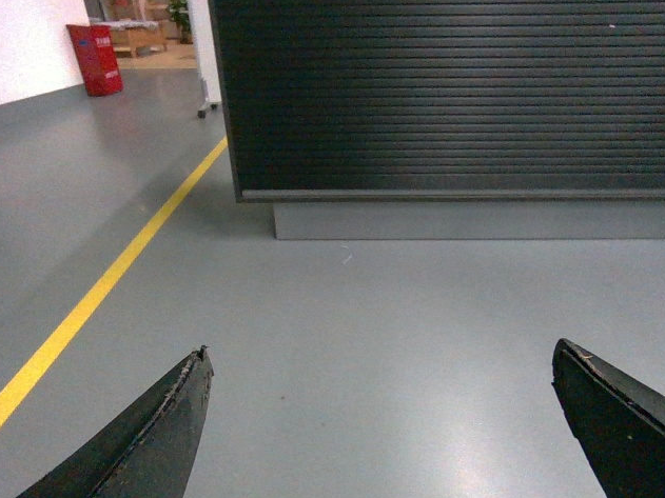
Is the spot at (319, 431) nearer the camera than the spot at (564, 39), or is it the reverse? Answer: spot at (319, 431)
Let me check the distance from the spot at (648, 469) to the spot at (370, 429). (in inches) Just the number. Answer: 28.9
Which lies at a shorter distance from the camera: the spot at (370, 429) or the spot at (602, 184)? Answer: spot at (370, 429)
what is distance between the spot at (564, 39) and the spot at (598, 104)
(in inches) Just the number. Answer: 7.5
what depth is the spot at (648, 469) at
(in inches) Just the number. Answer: 2.8
